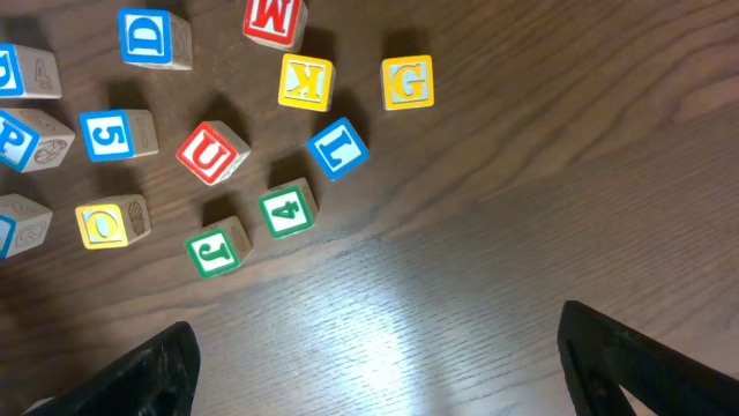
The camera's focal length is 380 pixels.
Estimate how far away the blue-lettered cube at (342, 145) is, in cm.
24.3
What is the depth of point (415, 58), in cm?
22.6
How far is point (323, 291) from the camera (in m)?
0.294
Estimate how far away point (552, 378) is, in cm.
31.4
